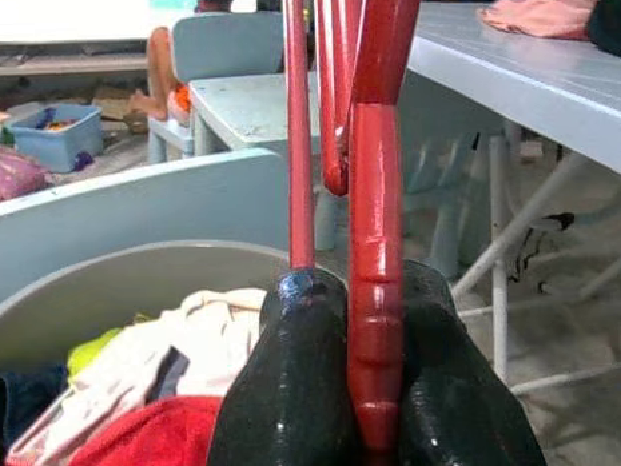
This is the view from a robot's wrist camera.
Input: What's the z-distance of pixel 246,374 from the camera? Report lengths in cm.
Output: 6.6 centimeters
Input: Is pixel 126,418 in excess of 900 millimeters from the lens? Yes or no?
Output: no
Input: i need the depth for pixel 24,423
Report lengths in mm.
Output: 387 millimeters
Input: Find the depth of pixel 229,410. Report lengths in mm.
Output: 63 millimeters
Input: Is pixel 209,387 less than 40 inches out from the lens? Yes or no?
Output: yes
